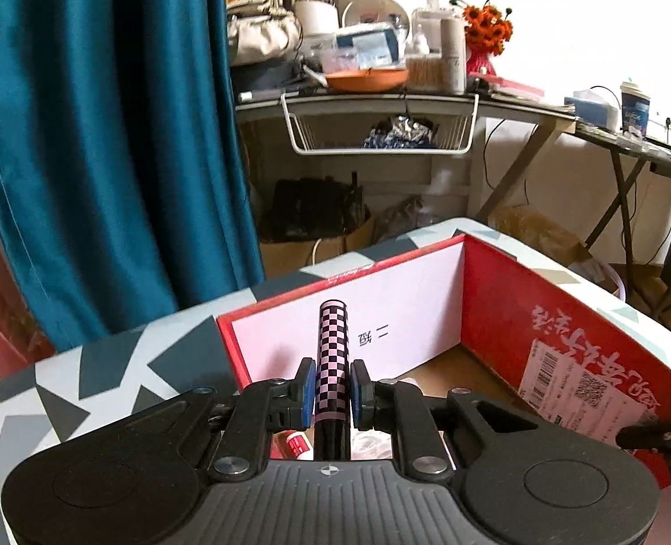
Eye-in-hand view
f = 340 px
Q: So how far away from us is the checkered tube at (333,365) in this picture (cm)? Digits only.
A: 13.8
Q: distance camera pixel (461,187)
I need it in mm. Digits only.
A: 1152
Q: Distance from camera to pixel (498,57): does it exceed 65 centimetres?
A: Yes.
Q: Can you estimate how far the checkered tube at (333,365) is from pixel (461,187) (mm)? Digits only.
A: 1170
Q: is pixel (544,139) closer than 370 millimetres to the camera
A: No.
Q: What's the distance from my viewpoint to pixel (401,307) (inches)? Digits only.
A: 10.7
